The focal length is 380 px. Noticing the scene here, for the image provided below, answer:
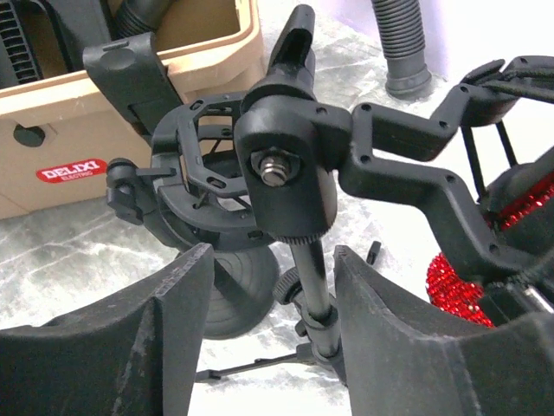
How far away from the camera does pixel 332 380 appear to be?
0.308 metres

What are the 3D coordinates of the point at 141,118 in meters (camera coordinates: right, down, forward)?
(-0.108, -0.072, 0.302)

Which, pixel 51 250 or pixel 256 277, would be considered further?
pixel 51 250

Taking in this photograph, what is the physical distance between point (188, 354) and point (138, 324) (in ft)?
0.138

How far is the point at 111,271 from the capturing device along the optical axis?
404 millimetres

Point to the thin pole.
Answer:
(315, 286)

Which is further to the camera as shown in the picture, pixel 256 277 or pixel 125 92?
pixel 256 277

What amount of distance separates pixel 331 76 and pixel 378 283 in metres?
0.437

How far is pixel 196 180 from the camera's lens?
197 millimetres

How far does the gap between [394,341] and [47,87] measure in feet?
1.070

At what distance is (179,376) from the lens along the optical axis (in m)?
0.108

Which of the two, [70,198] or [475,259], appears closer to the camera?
[475,259]

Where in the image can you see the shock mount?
(432,165)

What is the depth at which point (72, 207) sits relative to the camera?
1.517ft

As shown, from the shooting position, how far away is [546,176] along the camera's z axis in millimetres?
159

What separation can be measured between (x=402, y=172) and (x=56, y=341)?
0.138 m

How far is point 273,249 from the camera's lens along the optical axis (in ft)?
1.243

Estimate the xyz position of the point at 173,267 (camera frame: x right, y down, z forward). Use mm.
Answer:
(-32, 18, 117)

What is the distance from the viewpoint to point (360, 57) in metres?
0.498
